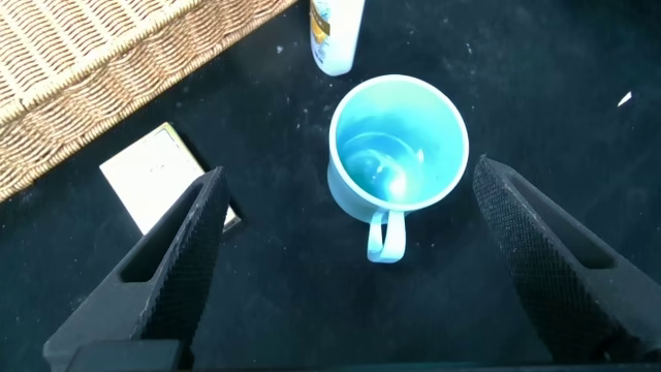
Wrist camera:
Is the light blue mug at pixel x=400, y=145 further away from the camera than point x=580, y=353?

Yes.

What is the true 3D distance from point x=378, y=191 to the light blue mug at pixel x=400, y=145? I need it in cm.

4.2 centimetres.

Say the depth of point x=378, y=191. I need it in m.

0.266 metres.

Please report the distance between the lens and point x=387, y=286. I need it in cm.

25.1 centimetres.

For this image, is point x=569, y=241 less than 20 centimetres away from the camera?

Yes.

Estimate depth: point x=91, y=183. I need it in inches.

10.5 inches.

